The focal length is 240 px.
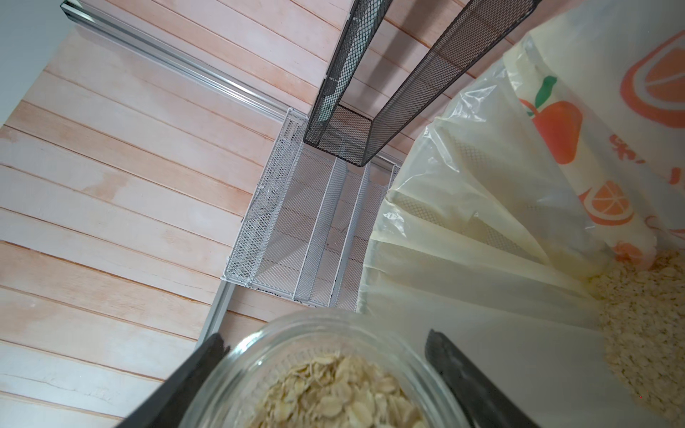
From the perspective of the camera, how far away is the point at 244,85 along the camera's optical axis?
591 mm

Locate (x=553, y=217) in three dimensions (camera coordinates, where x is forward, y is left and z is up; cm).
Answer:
(22.4, -21.1, -0.5)

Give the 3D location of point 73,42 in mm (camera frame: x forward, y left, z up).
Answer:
(535, 573, 354)

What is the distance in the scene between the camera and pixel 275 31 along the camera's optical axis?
0.458 meters

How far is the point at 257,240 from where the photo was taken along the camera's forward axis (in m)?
0.464

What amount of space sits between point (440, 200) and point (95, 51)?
30.91 inches

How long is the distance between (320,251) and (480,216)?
14.47 inches

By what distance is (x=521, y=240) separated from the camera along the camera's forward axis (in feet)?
0.775

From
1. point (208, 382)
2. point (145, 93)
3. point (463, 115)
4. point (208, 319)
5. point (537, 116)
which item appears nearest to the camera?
point (208, 382)

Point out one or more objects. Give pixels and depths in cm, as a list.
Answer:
- liner (481, 207): 22.8 cm

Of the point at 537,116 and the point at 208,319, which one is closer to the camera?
the point at 537,116

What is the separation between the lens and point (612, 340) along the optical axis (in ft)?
0.722

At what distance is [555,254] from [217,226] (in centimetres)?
56.1

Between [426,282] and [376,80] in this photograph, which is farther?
[376,80]

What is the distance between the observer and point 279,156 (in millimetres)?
489

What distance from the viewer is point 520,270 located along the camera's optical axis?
23.5 centimetres

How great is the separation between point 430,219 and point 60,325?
64.5 cm

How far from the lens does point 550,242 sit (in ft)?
0.770
